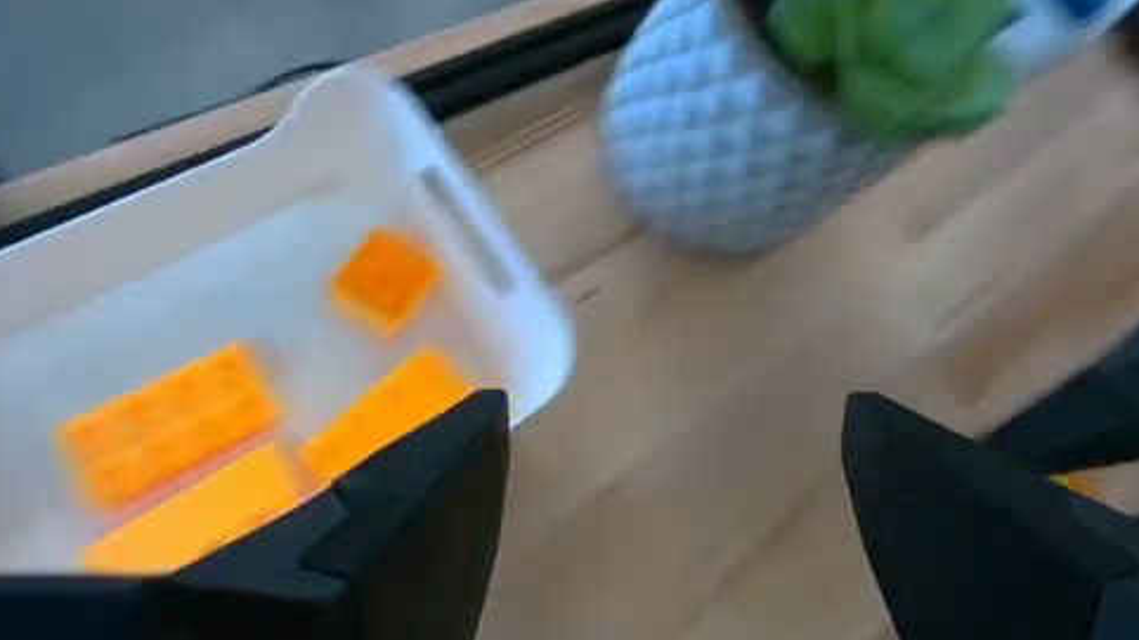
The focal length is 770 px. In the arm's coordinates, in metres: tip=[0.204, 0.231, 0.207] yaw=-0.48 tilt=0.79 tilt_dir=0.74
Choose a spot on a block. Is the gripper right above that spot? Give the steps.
Block: at (421, 386)
Spot straight below the gripper: (467, 541)
Gap right in the picture ≈ -0.025 m
Gap up in the picture ≈ 0.056 m
Picture right, in the arm's axes = (cos(yaw), sin(yaw)) = (cos(-0.48), sin(-0.48)) = (0.887, -0.462)
Picture up, in the arm's axes = (-sin(yaw), cos(yaw)) = (0.462, 0.887)
Move = gap right · picture right + gap up · picture up = -0.025 · (0.887, -0.462) + 0.056 · (0.462, 0.887) = (0.004, 0.061) m
Goal = tip + move = (0.204, 0.231) + (0.004, 0.061) = (0.208, 0.292) m
Distance to move = √(0.004² + 0.061²) = 0.061 m
Lined up (within 0.02 m)? 0.061 ≥ 0.02, so no
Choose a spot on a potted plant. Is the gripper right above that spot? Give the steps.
Potted plant: at (806, 62)
Spot straight below the gripper: (467, 541)
Gap right in the picture ≈ 0.093 m
Gap up in the picture ≈ 0.158 m
Picture right, in the arm's axes = (cos(yaw), sin(yaw)) = (cos(-0.48), sin(-0.48)) = (0.887, -0.462)
Picture up, in the arm's axes = (-sin(yaw), cos(yaw)) = (0.462, 0.887)
Move = gap right · picture right + gap up · picture up = 0.093 · (0.887, -0.462) + 0.158 · (0.462, 0.887) = (0.155, 0.097) m
Goal = tip + move = (0.204, 0.231) + (0.155, 0.097) = (0.359, 0.328) m
Distance to move = √(0.155² + 0.097²) = 0.183 m
Lined up (within 0.02 m)? 0.183 ≥ 0.02, so no
